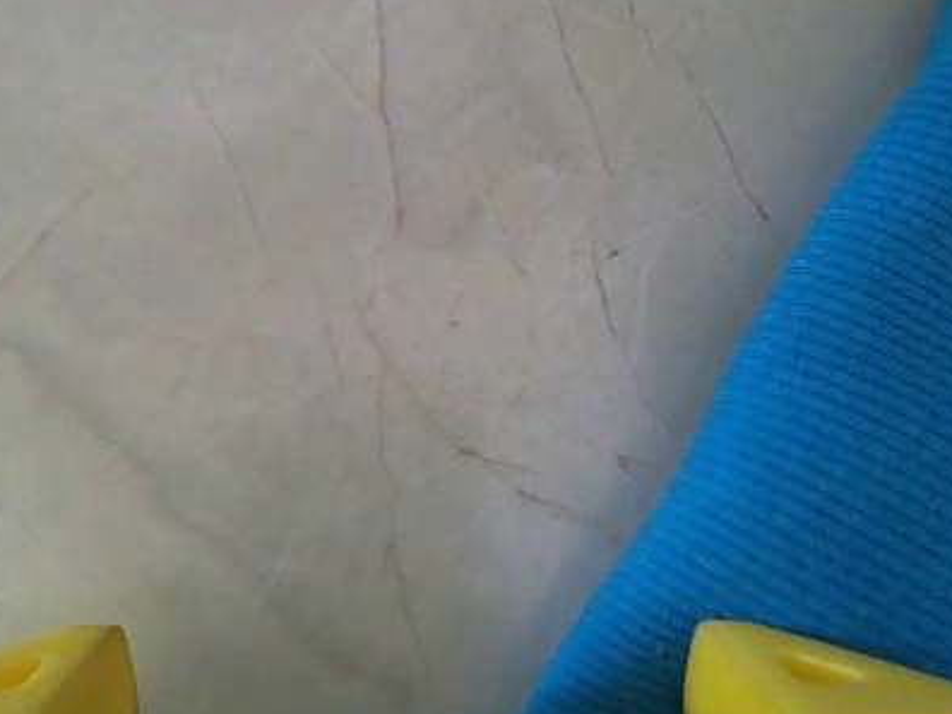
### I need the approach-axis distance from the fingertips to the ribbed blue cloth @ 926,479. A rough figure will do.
The ribbed blue cloth @ 926,479: 1 centimetre.

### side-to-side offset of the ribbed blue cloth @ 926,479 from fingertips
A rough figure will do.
That's 5 centimetres to the right.

